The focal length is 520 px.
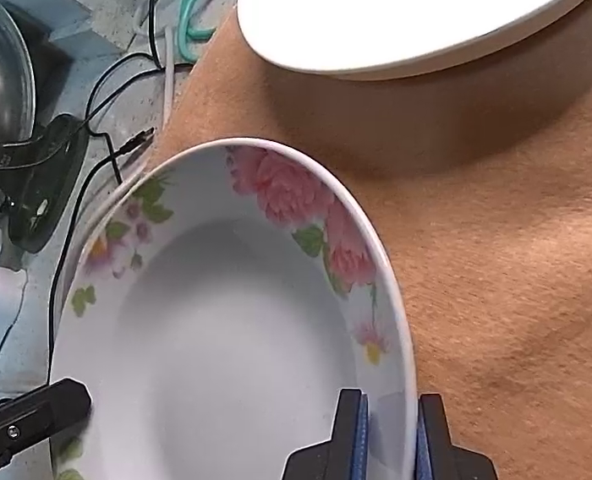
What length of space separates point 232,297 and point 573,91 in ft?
0.438

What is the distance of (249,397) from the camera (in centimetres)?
17.1

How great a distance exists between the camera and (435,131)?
0.163 meters

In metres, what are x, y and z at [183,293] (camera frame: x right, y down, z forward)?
(-0.045, 0.020, 0.201)

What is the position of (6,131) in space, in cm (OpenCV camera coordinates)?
(-32.2, -12.2, 50.2)

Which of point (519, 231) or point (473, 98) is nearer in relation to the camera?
point (519, 231)

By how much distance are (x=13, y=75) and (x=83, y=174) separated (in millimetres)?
208

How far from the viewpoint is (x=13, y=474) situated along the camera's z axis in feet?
1.173

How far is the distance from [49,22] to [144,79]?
20.7 centimetres

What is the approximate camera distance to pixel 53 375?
210mm

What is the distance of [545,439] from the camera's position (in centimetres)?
11.4

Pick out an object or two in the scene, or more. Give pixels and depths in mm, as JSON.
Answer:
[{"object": "tan mat", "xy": [591, 214], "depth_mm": 125}]

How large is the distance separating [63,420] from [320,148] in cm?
15.2

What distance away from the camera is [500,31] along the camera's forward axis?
125mm

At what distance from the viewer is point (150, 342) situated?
0.683 feet

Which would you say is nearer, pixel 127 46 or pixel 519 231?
pixel 519 231

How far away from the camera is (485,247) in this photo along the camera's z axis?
0.463 feet

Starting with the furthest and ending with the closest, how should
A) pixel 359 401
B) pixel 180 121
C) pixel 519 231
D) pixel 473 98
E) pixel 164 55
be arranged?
1. pixel 164 55
2. pixel 180 121
3. pixel 473 98
4. pixel 519 231
5. pixel 359 401
